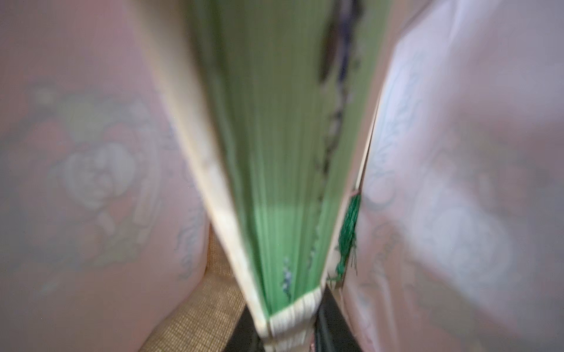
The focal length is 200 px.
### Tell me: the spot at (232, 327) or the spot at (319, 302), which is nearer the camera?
spot at (319, 302)

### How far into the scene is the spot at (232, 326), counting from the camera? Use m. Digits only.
0.229

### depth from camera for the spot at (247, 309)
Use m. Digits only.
0.073

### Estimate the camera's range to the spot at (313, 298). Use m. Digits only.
0.073

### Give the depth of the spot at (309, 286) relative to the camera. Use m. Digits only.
0.068

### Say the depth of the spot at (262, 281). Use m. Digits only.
0.060

